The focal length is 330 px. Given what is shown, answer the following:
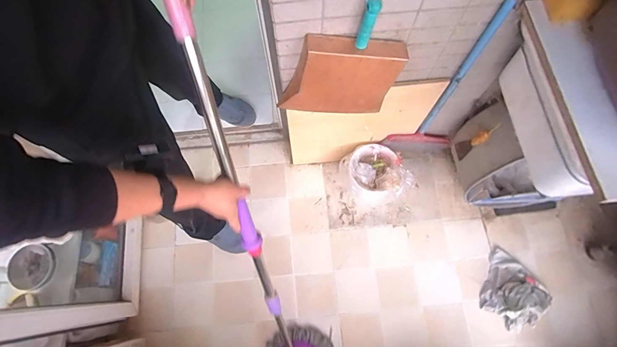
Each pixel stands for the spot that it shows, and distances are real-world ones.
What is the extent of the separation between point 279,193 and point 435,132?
2.123 ft

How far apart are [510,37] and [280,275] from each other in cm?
98.8

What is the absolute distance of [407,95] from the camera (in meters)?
0.94

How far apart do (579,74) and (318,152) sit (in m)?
0.80

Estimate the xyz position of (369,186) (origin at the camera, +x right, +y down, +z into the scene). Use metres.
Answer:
(0.216, 0.045, 1.179)

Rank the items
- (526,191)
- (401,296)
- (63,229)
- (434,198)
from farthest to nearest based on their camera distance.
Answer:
1. (434,198)
2. (401,296)
3. (526,191)
4. (63,229)

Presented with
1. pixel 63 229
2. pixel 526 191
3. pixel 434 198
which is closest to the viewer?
pixel 63 229

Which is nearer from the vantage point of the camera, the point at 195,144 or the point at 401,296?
the point at 401,296

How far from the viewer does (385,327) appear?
3.772ft

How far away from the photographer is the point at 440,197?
4.308 ft

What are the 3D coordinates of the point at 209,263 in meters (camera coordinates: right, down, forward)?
(-0.376, 0.342, 1.244)

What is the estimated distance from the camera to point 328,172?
53.11 inches

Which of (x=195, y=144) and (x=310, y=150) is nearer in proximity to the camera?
(x=310, y=150)

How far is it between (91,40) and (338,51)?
0.45 metres

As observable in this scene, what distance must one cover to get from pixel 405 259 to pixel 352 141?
0.48m

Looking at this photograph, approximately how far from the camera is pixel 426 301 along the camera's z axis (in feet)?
3.85

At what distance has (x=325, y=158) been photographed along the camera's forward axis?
1.30m

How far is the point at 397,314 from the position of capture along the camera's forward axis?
1.16 m

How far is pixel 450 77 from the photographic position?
88.2cm

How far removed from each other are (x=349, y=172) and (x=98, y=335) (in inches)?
38.66

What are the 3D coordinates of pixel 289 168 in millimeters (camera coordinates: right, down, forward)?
(-79, -18, 1343)

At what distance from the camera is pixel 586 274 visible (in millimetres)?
1185
